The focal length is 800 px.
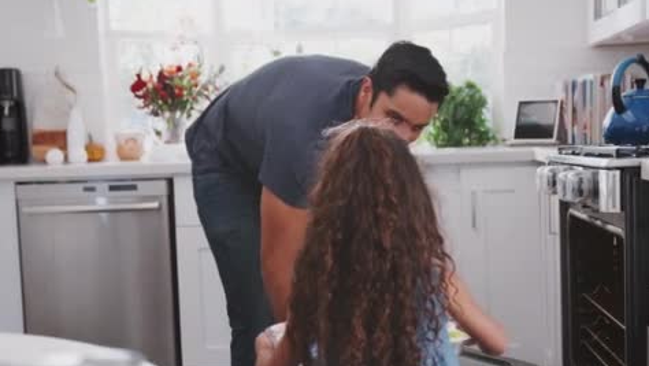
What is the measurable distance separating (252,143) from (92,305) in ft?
4.85

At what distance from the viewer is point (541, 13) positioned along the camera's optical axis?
132 inches

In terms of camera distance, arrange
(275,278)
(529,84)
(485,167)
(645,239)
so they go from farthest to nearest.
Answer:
1. (529,84)
2. (485,167)
3. (645,239)
4. (275,278)

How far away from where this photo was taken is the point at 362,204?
1110 mm

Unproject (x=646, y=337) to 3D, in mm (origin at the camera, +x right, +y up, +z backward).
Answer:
(713, -343, -1777)

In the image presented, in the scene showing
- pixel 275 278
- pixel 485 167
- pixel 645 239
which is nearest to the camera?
pixel 275 278

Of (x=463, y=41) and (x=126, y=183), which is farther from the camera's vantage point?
(x=463, y=41)

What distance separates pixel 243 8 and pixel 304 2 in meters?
0.29

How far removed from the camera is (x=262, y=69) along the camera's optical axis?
1775 millimetres

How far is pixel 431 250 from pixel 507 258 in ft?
5.92

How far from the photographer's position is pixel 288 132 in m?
1.42

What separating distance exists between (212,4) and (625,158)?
2357mm

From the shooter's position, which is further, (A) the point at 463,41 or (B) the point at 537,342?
(A) the point at 463,41

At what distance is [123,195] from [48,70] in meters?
0.93

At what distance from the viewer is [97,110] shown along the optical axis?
347cm

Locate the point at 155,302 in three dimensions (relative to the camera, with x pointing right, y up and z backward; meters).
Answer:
(-0.62, -0.44, -2.92)

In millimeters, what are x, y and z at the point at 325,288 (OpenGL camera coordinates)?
(1, -145, -1098)

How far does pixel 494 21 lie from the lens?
11.7 feet

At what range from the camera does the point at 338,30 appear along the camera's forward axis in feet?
12.2

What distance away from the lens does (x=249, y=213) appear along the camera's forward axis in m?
1.84

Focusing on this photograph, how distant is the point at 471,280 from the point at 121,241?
1281mm

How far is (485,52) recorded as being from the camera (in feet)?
11.8

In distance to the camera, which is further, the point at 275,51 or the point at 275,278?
the point at 275,51
